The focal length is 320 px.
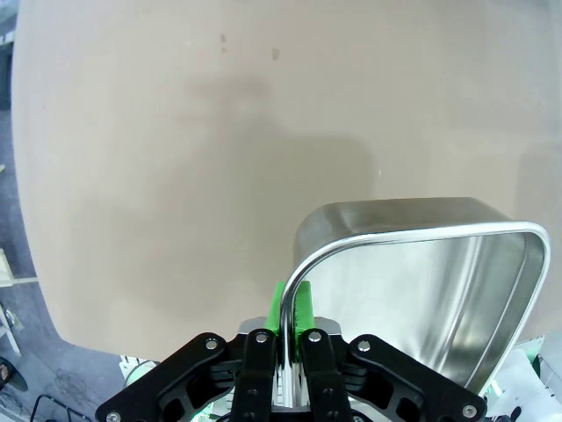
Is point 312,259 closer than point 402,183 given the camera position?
Yes

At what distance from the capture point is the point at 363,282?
180mm

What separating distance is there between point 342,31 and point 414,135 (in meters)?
0.139

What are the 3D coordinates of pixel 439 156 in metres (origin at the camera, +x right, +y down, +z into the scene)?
(0.184, -0.068, 0.332)

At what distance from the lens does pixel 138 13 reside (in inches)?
11.35

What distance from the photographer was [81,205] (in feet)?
1.175

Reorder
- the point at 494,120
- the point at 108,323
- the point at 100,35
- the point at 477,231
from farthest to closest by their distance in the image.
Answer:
the point at 108,323 → the point at 494,120 → the point at 100,35 → the point at 477,231

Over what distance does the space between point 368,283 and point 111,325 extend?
1.326 ft

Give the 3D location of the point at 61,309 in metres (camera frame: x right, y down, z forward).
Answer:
(-0.350, 0.150, 0.411)

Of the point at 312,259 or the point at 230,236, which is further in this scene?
the point at 230,236

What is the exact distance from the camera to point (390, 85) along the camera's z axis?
0.311m

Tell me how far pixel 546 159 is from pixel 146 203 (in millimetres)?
533

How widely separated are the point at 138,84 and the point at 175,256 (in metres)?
0.209

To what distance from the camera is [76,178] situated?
1.141ft

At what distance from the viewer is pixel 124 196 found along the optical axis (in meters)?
0.354

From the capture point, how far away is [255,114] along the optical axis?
0.324 m

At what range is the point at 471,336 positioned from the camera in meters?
0.178

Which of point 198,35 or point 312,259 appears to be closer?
point 312,259

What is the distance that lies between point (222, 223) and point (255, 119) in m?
0.124

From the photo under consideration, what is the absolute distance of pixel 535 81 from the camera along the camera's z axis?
296 mm

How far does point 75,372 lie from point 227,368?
2193mm

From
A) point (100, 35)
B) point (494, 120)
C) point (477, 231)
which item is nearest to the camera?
point (477, 231)

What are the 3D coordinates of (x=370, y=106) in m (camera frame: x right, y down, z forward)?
(0.096, -0.116, 0.319)
